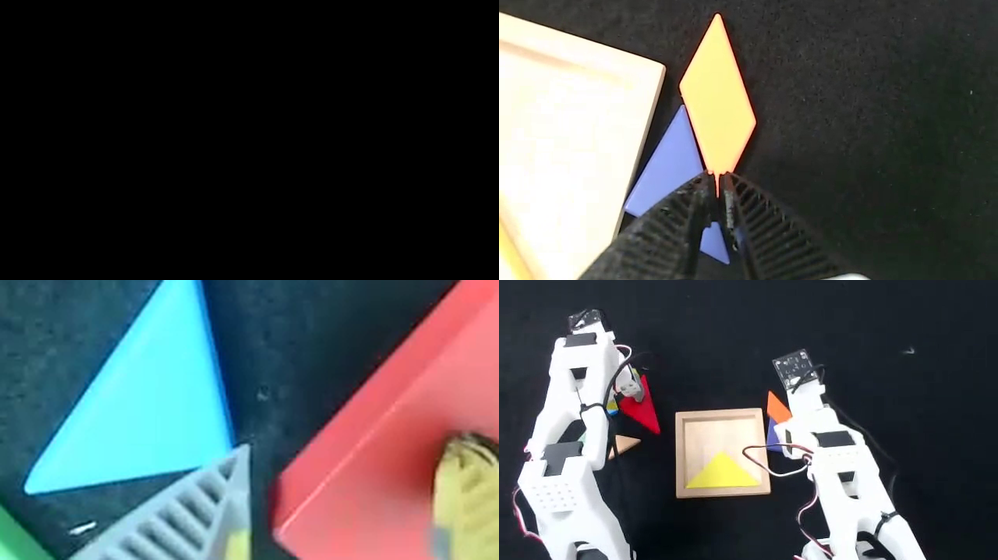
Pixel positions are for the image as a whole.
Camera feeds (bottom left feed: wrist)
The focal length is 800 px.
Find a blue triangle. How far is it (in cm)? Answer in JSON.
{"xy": [140, 395], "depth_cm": 11.7}
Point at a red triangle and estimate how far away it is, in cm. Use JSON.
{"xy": [481, 361], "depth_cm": 11.5}
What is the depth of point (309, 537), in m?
0.127
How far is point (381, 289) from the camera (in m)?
0.112
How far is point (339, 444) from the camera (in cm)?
12.2
